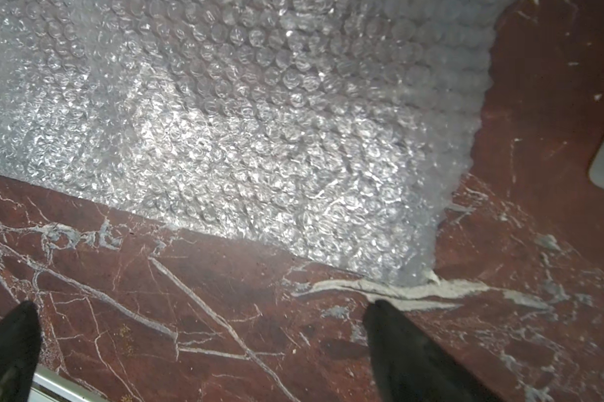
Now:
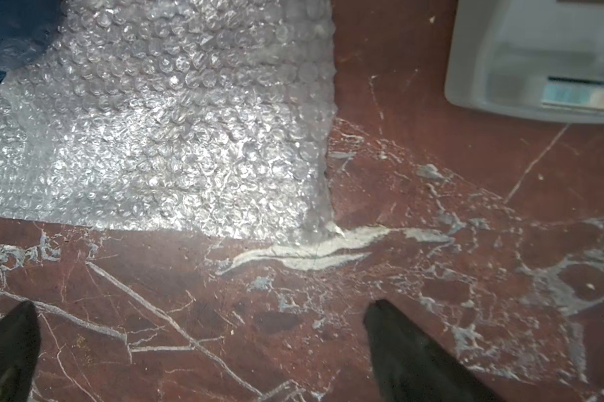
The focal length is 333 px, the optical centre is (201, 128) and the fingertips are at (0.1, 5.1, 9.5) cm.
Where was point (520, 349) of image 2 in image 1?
out of view
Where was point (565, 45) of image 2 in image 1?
out of view
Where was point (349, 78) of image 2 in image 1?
[490, 136]
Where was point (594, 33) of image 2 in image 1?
out of view
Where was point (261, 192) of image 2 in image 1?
[367, 227]
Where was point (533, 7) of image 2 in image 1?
out of view
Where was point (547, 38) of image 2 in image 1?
out of view
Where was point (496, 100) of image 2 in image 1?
out of view
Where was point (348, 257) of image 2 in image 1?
[438, 304]
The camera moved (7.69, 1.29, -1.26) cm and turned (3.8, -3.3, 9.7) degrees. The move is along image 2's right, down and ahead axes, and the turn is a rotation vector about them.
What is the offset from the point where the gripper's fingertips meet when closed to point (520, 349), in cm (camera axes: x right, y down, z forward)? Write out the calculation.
Same point in image 1: out of view, so can't triangulate
Estimated depth ≈ 17.0 cm
Right of the camera ≈ 16.4 cm
Down from the camera ≈ 10.6 cm
From the fingertips = (right, down, depth) − fingertips = (16.4, 10.6, 17.0) − (0.1, 5.1, 9.5) = (16.3, 5.5, 7.5) cm
Between the fingers? no
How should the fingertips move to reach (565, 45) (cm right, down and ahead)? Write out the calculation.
Same point in image 1: out of view, so can't triangulate
Estimated depth ≈ 11.9 cm
Right of the camera ≈ 13.1 cm
Down from the camera ≈ -2.8 cm
From the fingertips = (right, down, depth) − fingertips = (13.1, -2.8, 11.9) − (0.1, 5.1, 9.5) = (13.0, -7.9, 2.4) cm
Between the fingers? no
